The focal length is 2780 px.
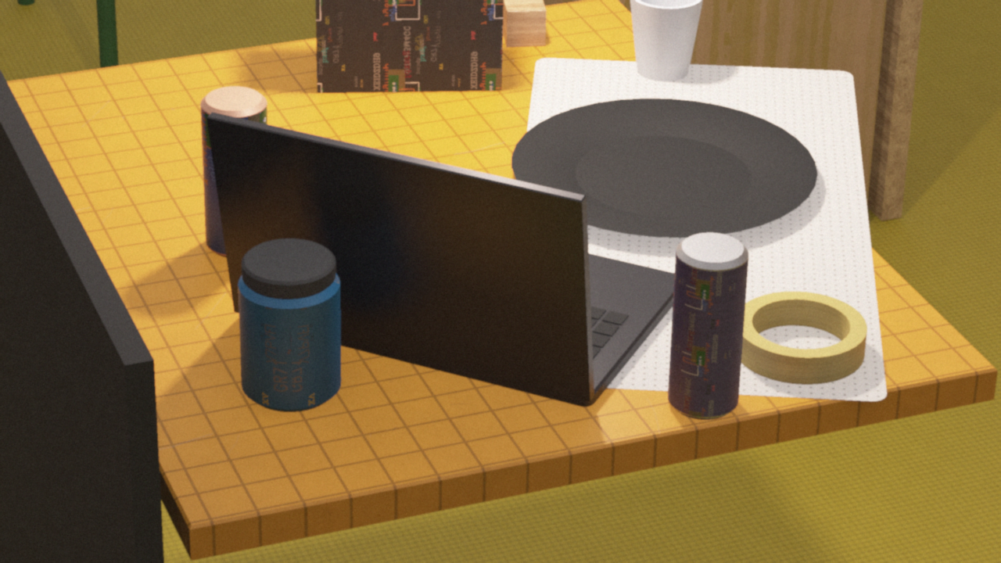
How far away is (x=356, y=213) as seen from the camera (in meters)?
2.057

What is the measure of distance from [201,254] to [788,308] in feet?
1.580

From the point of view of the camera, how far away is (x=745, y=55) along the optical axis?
144.19 inches

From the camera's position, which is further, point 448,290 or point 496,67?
point 496,67

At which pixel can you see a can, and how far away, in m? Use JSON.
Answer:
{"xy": [708, 325], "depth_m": 2.023}

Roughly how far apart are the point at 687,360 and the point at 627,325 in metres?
0.127

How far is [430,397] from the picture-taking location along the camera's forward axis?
208.9 cm

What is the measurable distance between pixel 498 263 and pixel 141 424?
0.307 metres

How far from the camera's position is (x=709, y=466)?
334.2 cm

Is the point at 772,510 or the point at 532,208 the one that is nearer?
the point at 532,208

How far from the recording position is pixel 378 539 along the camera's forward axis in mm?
3195

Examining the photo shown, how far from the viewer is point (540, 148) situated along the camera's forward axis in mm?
2427

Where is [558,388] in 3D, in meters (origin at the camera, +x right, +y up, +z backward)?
(0.044, -0.080, -2.077)

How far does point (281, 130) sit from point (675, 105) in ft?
1.845

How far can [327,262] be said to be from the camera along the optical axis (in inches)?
80.20

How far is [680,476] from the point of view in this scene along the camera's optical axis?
3.321 meters

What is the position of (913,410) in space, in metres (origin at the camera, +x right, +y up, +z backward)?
(0.316, -0.099, -2.129)
